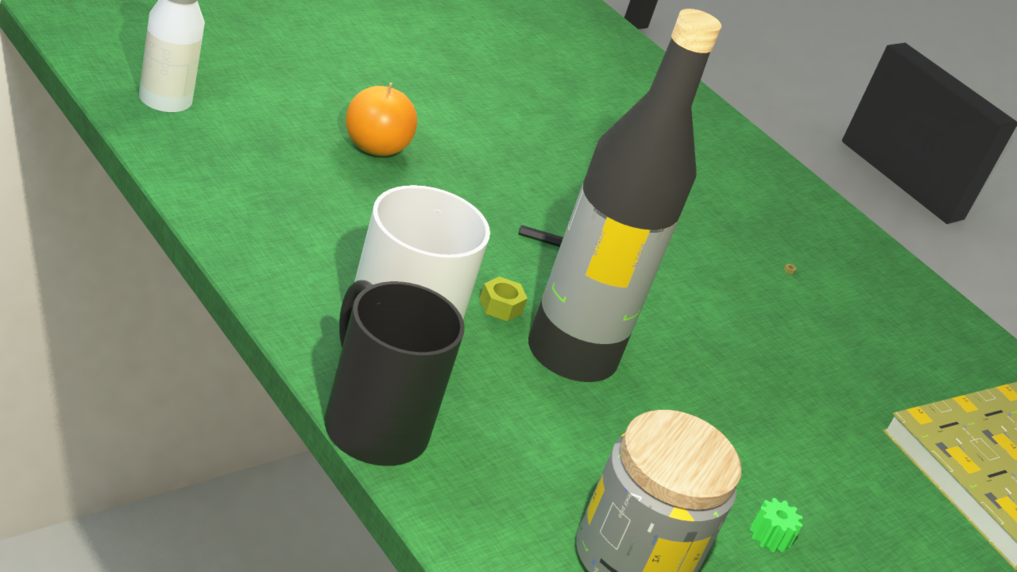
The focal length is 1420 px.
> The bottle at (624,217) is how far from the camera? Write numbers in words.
One hundred two centimetres
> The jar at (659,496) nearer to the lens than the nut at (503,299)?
Yes
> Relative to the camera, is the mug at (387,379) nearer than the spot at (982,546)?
Yes
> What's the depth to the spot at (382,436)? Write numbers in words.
Ninety-six centimetres
